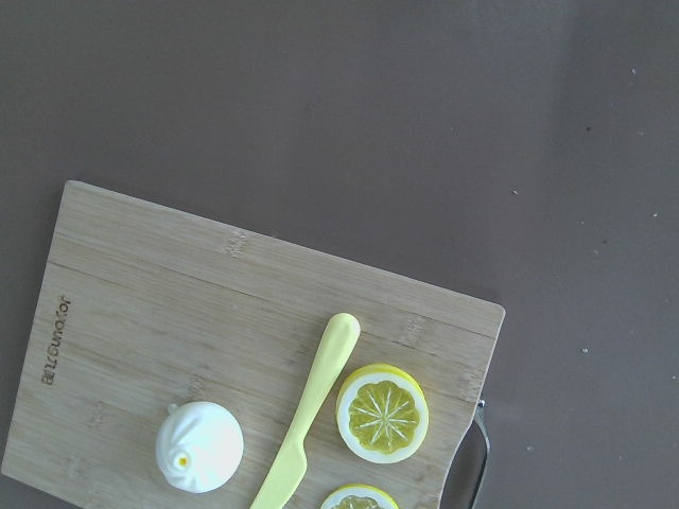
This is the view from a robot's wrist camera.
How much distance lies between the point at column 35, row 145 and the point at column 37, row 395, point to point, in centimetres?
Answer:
About 19.6 centimetres
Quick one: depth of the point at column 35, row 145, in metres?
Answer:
About 0.389 metres
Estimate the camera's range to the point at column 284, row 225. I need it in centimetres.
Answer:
About 35.4 centimetres
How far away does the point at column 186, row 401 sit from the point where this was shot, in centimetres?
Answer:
About 35.6 centimetres
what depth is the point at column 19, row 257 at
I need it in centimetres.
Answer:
About 39.4 centimetres
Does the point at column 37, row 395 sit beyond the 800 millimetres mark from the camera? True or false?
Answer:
False
